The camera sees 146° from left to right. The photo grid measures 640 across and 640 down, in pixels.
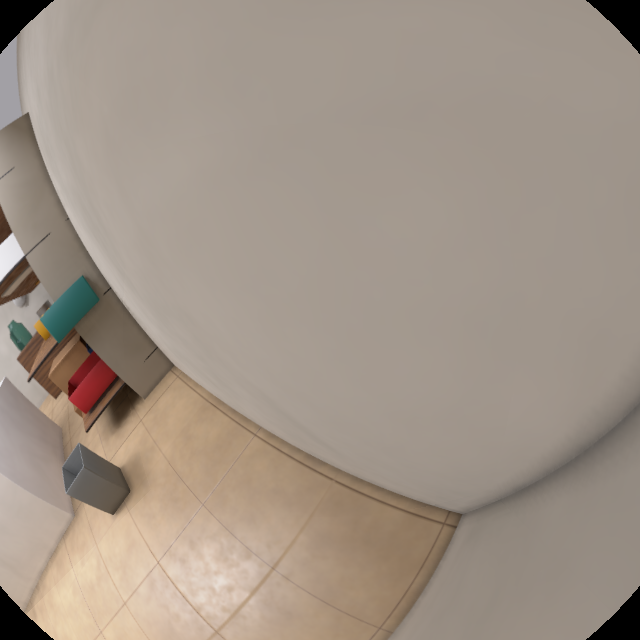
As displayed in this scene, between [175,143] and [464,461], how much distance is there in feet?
1.268

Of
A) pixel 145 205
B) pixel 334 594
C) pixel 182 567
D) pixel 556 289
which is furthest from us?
pixel 182 567

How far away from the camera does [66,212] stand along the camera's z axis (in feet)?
2.236

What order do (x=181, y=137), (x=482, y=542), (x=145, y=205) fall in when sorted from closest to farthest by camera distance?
(x=181, y=137)
(x=145, y=205)
(x=482, y=542)

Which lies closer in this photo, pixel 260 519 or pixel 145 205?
pixel 145 205

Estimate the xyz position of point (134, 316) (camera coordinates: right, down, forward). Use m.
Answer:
(-0.947, -0.018, 1.038)

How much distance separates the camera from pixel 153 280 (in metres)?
0.351

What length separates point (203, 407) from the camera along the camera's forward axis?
3.427 ft

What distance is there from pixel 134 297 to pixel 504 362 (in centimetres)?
84.2

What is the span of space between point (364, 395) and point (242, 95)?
234mm

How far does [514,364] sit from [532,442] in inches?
4.12

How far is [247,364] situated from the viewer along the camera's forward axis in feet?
1.148

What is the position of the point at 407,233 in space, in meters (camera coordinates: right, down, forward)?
(0.036, -0.035, 0.094)

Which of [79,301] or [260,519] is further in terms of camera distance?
[79,301]

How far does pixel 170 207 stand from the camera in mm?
173

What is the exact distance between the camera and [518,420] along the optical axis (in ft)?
0.419

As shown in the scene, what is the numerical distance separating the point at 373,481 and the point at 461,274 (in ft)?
2.225

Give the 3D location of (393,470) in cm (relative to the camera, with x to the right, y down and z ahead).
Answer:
(13.1, 26.9, 38.0)

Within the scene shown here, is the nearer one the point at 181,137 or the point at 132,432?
the point at 181,137

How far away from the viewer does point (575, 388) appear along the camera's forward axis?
0.277ft

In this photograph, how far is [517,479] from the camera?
0.185 meters

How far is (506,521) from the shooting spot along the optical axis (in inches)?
7.39

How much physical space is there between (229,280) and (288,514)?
29.60 inches
